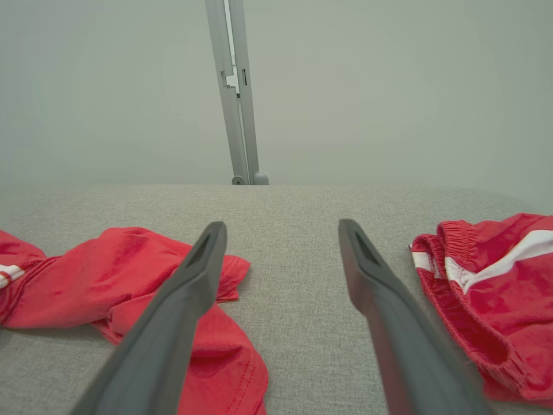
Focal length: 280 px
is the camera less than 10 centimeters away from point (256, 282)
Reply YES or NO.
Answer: NO
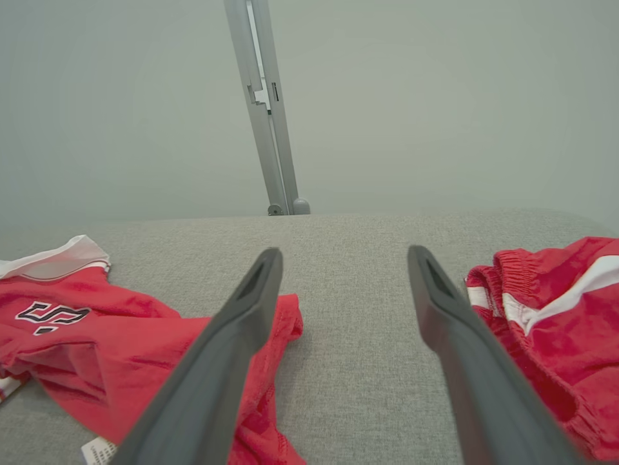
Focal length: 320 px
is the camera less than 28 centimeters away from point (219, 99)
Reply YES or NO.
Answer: NO
